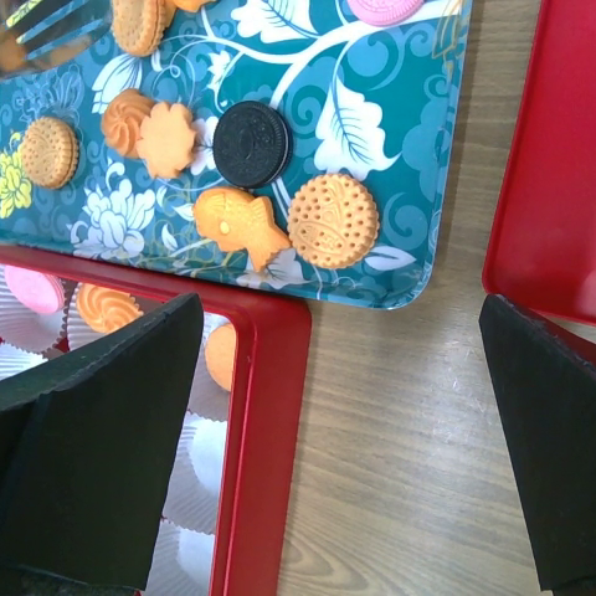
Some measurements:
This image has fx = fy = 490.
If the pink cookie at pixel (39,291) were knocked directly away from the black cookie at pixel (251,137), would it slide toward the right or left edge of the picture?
left
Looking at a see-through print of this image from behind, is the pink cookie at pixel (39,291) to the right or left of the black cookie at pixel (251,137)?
right
